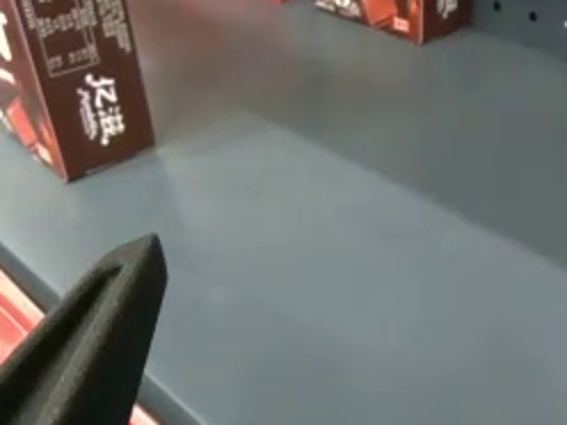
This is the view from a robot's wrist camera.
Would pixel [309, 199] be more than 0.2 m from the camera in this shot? Yep
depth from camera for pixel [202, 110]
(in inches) 16.0 in
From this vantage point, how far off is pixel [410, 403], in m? 0.239 m
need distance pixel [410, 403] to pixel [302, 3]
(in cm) 34.6 cm
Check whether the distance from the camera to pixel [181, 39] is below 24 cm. Nope
